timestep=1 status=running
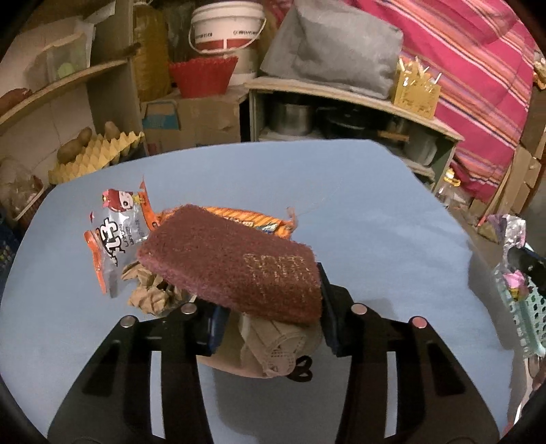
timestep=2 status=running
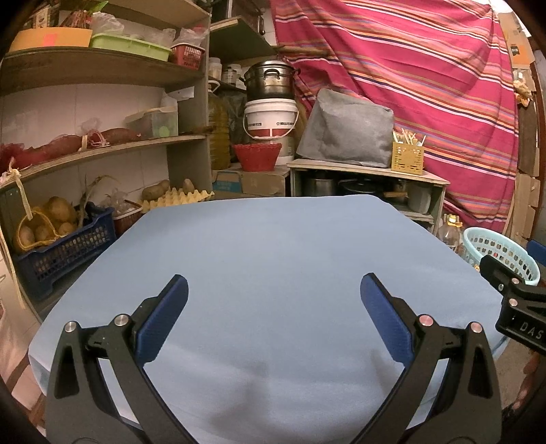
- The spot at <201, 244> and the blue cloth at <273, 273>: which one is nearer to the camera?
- the blue cloth at <273, 273>
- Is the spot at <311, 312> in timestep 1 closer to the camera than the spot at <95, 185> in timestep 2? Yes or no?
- yes
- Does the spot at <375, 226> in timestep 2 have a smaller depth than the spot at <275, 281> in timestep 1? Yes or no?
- no
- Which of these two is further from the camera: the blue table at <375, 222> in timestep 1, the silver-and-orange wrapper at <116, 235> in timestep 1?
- the blue table
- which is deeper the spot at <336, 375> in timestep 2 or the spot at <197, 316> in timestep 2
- the spot at <197, 316> in timestep 2
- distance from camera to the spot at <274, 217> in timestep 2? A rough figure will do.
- around 49 centimeters
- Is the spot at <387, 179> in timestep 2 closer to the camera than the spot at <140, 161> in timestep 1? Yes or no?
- no
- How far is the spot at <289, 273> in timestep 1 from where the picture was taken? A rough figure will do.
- around 9 centimeters
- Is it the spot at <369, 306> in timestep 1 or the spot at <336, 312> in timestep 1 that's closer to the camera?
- the spot at <336, 312> in timestep 1
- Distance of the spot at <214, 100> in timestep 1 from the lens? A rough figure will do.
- around 49 centimeters
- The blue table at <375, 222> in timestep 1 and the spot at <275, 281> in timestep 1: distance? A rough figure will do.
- around 18 centimeters
